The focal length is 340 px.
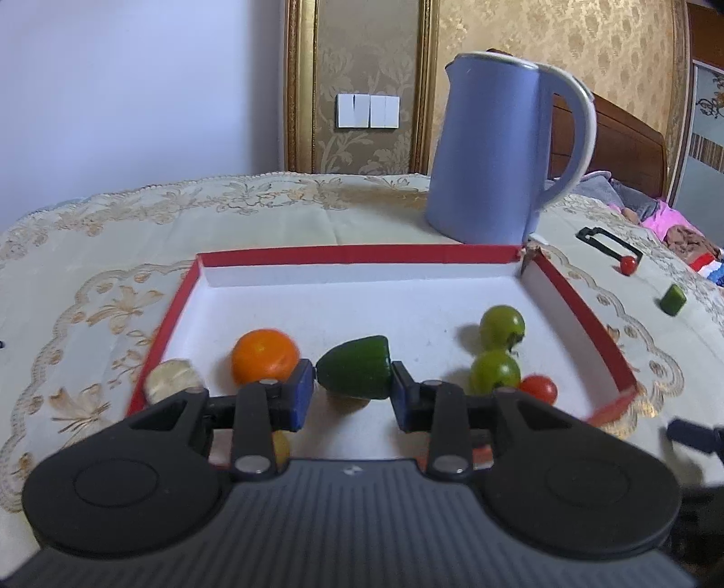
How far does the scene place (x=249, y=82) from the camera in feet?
2.348

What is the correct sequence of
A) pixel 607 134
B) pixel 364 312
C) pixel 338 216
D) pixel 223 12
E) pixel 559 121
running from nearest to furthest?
1. pixel 364 312
2. pixel 338 216
3. pixel 223 12
4. pixel 559 121
5. pixel 607 134

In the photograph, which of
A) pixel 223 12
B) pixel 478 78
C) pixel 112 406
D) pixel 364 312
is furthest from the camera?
pixel 223 12

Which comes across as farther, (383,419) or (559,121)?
(559,121)

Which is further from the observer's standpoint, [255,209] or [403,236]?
[255,209]

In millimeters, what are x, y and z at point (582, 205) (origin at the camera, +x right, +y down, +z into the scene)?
(493, -177, 590)

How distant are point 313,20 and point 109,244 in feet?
2.150

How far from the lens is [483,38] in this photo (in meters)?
0.797

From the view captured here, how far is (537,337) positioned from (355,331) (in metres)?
0.151

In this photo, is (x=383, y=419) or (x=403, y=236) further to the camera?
(x=403, y=236)

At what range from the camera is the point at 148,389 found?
0.507 ft

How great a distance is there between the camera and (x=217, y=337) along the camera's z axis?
0.235 meters

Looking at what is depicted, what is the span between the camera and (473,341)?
24.3 centimetres

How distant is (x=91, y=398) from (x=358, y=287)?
23.3 cm

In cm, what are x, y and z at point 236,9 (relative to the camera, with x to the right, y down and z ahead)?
(-29.3, -69.5, 59.1)

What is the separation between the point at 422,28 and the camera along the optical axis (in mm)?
690

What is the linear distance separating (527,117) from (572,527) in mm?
379

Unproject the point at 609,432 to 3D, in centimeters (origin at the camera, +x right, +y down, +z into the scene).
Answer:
(17.8, 10.1, 16.7)

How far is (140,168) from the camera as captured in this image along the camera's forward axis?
72.6 centimetres

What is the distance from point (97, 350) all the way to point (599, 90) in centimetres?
187.7

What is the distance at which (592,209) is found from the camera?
22.54 inches

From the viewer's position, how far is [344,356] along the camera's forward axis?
152 millimetres

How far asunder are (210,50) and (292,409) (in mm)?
894
